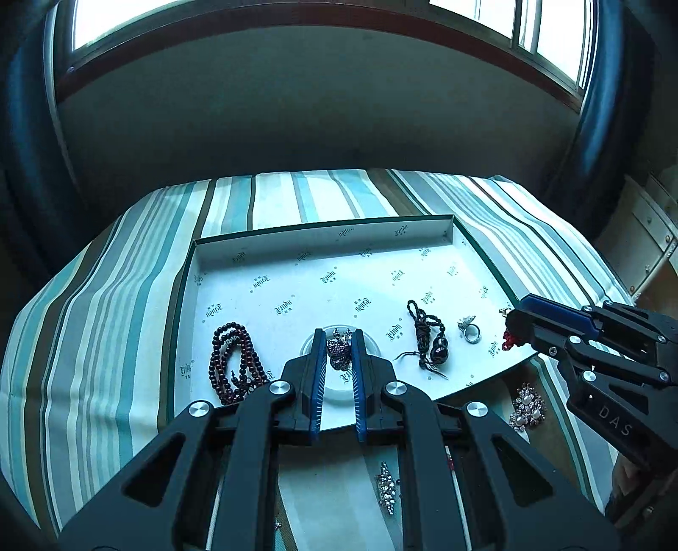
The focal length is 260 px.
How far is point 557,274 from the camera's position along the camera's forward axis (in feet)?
1.028

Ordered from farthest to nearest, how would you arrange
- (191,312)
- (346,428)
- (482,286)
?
(482,286)
(191,312)
(346,428)

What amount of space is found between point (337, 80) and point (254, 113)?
0.755 ft

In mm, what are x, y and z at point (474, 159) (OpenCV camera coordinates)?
(493, -421, 791)

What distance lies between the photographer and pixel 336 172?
487 millimetres

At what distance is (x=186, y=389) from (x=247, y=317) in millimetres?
93

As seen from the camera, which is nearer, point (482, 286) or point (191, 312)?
point (191, 312)

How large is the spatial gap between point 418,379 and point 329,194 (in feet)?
0.996

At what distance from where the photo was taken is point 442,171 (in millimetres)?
813

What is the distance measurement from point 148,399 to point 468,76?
993 mm

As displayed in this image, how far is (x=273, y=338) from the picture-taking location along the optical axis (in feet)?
0.742

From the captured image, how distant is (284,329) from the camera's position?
23.4 cm

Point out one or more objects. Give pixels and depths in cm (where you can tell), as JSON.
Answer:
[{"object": "sparkly brooch", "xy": [339, 354], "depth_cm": 12.2}, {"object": "bangle", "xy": [339, 394]}, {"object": "box lid", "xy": [322, 231], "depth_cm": 29.6}]

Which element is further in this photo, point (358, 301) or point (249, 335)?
point (358, 301)

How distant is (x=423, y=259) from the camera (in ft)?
1.016

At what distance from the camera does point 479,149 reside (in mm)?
762

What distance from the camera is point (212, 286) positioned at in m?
0.261

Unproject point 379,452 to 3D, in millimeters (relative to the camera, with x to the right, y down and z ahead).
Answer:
(31, 136, 164)
